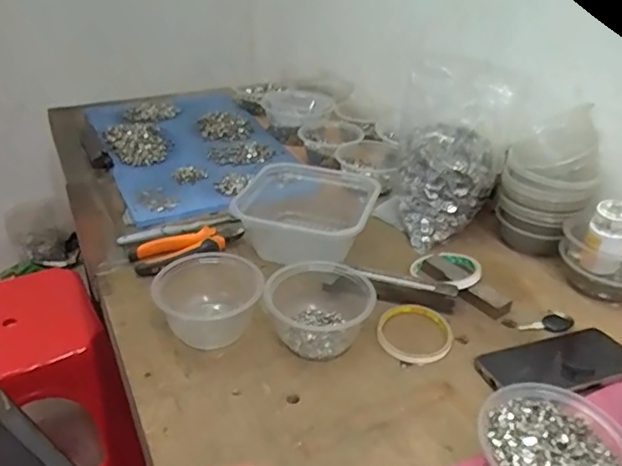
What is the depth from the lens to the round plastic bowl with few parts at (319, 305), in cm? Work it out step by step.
Edge pixels: (263, 300), (376, 300)
Actual span across the view: about 12.5 cm
Span in the image = 376 - 263 = 113 px
Focal length: about 550 px
Depth = focal length * actual span / span in the image = 550 * 12.5 / 113 = 60.8 cm
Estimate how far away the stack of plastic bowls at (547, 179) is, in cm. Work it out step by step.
Edge pixels: (570, 108), (543, 256)
Actual span across the view: about 20.2 cm
Span in the image = sqrt((570 - 543)^2 + (256 - 108)^2) = 150 px
Depth = focal length * actual span / span in the image = 550 * 20.2 / 150 = 74.1 cm
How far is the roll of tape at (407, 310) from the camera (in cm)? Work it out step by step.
Edge pixels: (376, 334), (453, 334)
Actual span across the view: about 8.6 cm
Span in the image = 453 - 376 = 77 px
Depth = focal length * actual span / span in the image = 550 * 8.6 / 77 = 61.4 cm
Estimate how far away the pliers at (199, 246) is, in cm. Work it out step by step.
Edge pixels: (133, 268), (243, 229)
Actual span across the view: about 15.3 cm
Span in the image = sqrt((243 - 133)^2 + (268 - 229)^2) = 117 px
Depth = focal length * actual span / span in the image = 550 * 15.3 / 117 = 71.9 cm
